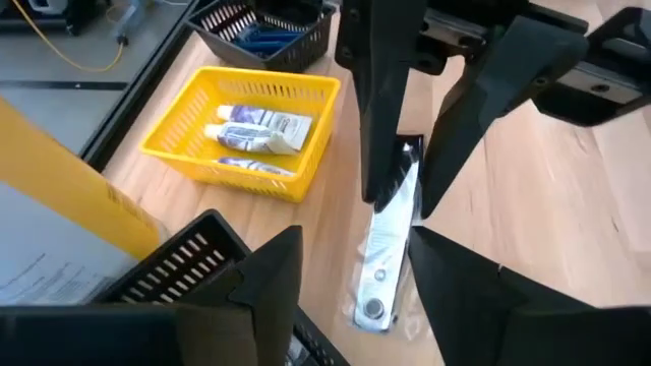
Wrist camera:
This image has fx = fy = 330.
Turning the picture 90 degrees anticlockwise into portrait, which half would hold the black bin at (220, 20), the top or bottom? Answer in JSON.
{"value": "bottom"}
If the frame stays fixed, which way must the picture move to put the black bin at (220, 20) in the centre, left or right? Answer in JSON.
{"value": "right"}
